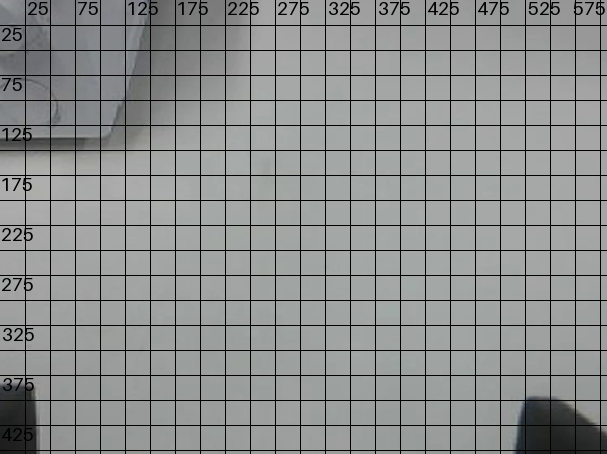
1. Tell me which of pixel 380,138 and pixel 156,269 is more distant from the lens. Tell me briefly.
Farther: pixel 380,138
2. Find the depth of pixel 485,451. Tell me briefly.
Looks like 38.1 centimeters.
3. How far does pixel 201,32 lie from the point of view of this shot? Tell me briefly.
Approximately 62.9 centimeters.
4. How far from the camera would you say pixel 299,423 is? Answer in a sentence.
That's 39.2 centimeters.
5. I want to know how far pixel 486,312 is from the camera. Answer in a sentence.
Its depth is about 43.7 centimeters.
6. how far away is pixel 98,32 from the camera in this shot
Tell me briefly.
Looks like 49.5 centimeters.
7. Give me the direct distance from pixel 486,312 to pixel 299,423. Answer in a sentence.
It's about 11.8 centimeters.
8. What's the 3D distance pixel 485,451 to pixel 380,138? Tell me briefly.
Looks like 22.7 centimeters.
